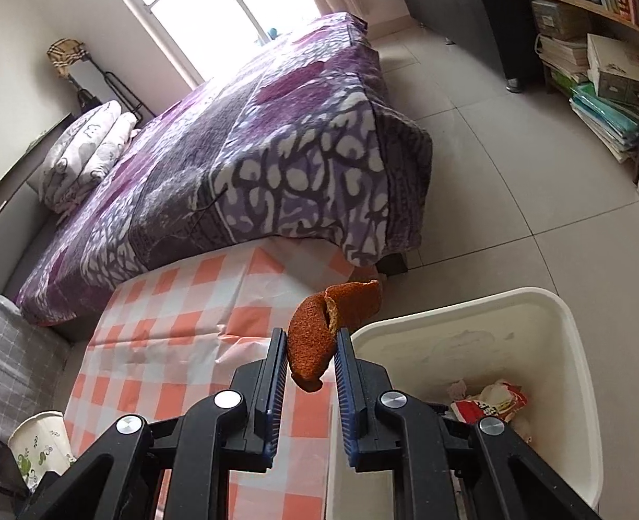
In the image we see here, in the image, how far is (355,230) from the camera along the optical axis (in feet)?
1.44

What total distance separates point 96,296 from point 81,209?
92.8 centimetres

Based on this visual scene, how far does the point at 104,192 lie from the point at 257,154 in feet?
3.62

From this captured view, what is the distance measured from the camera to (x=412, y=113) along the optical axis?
1.01 metres

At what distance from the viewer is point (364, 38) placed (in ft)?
2.67

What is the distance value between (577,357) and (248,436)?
25.6cm

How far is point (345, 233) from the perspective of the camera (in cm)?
45.5

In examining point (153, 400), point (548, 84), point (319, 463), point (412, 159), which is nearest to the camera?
point (319, 463)

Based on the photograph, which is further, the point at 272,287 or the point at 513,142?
the point at 513,142

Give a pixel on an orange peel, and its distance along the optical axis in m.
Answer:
[320, 331], 0.121 m

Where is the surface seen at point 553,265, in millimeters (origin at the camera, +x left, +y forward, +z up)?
(-436, 484, -10)

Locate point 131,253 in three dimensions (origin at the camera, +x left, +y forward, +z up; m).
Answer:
(0.409, 0.616, 0.015)

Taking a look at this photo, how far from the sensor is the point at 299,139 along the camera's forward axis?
1.445ft

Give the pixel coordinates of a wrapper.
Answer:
(489, 401)

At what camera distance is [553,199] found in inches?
21.91

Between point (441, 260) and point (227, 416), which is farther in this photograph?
point (441, 260)

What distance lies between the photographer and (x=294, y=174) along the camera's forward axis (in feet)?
1.48

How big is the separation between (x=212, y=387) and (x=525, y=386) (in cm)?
40.5

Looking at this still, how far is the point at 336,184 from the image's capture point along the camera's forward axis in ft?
1.39
